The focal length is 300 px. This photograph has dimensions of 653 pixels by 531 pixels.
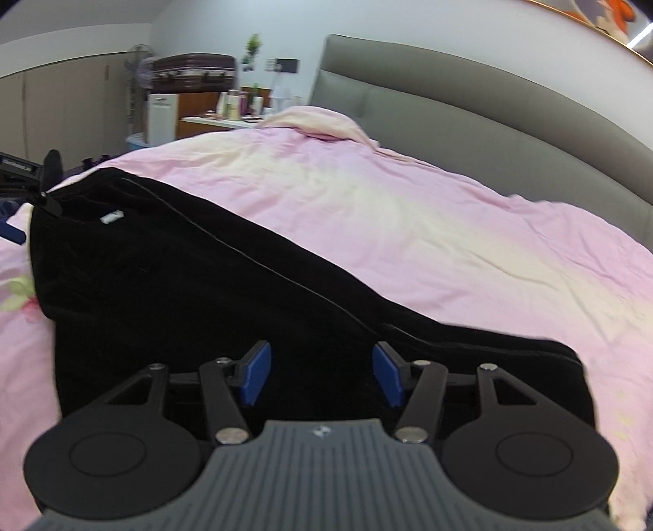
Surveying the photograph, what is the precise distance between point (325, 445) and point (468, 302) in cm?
38.9

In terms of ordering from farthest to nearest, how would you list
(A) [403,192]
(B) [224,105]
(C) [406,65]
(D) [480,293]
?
(B) [224,105] → (C) [406,65] → (A) [403,192] → (D) [480,293]

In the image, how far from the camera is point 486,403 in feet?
0.212

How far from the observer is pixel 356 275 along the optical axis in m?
0.397

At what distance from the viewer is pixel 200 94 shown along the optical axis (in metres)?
1.507

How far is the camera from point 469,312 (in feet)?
1.219

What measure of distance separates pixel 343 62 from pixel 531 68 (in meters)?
0.868

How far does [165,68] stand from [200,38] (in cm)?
50.8

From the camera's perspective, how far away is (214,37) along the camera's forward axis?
5.222 feet

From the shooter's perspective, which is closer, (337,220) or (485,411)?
(485,411)

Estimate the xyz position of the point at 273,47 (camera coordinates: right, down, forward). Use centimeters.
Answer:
(-32.3, -137.8, 144.7)

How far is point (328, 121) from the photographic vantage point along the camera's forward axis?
0.912 meters

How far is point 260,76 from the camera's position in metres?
1.576

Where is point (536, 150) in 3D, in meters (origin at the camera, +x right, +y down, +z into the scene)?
(0.783, -0.465, 0.868)

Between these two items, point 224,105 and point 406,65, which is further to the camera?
point 224,105

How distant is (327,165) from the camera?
70.9cm

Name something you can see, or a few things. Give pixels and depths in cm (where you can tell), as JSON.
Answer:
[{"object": "pink duvet", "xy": [388, 213], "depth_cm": 55.3}, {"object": "suitcase", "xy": [192, 74], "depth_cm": 141.2}, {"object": "small white tag", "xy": [111, 217]}, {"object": "grey padded headboard", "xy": [469, 106], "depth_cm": 96.0}]

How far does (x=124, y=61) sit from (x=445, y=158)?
276.8cm
